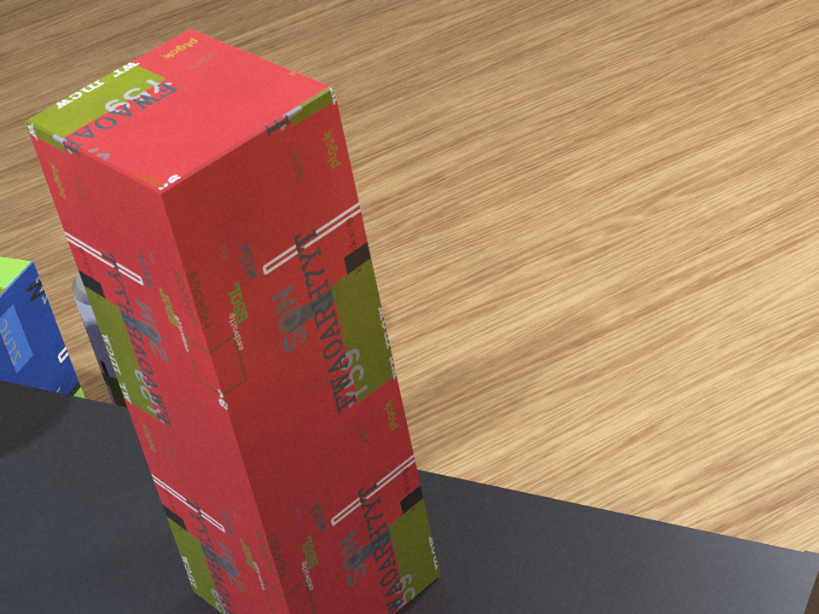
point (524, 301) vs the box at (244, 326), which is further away point (524, 301)
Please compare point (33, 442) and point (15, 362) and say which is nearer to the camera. Point (33, 442) is nearer.
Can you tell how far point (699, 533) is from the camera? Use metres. Roughly 0.622 metres from the viewpoint.
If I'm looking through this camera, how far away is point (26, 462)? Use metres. Looks like 0.720 metres.
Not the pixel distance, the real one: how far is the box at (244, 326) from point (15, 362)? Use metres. roughly 0.429 metres
